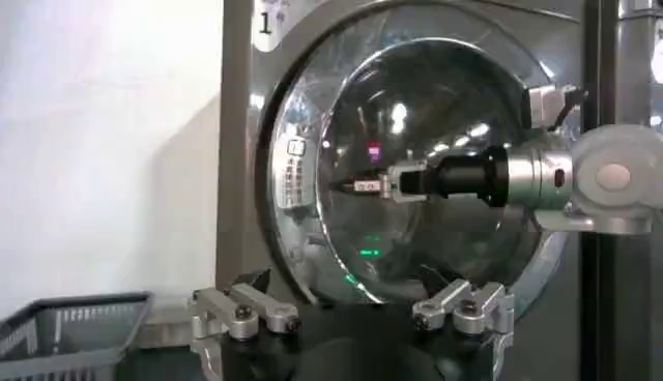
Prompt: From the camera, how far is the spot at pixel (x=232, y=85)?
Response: 50.5 cm

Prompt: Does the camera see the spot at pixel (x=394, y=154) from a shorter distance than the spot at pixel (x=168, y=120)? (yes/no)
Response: yes

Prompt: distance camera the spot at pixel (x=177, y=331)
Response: 115.0 cm

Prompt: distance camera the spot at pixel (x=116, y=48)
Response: 111.5 cm

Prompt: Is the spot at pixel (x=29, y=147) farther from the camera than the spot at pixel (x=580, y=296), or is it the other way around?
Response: the spot at pixel (x=29, y=147)

